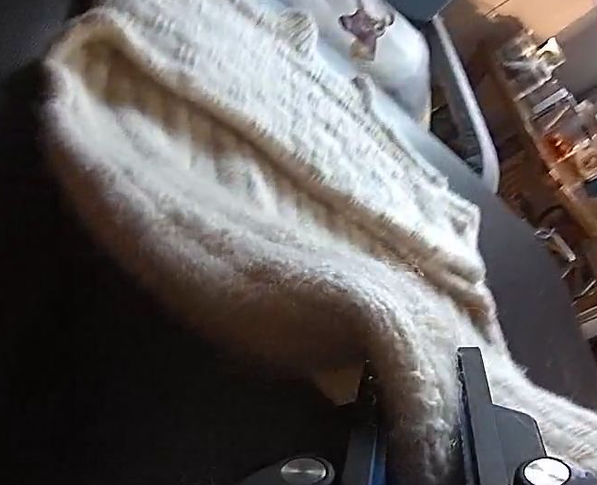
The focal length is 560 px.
Query: For this photo, is the spot at pixel 501,438 or the spot at pixel 36,355 closer to the camera?
Result: The spot at pixel 501,438
Query: For this photo, is the spot at pixel 422,72 or the spot at pixel 529,261 closer to the camera?
Result: The spot at pixel 529,261
Query: For this photo, is the spot at pixel 44,312 or the spot at pixel 549,58 closer to the camera?
Result: The spot at pixel 44,312
Query: Tell me the distance from the viewpoint to the spot at pixel 17,286.
Result: 20.5 cm
Query: need distance the spot at pixel 44,312 to the spot at pixel 17,286
Result: 1.5 cm
Query: Kindly provide the distance between the spot at pixel 529,261 and the spot at pixel 549,58.
Result: 105.0 cm
Query: Measure the spot at pixel 501,438 to the spot at pixel 422,72, straight line.
Result: 106.1 cm
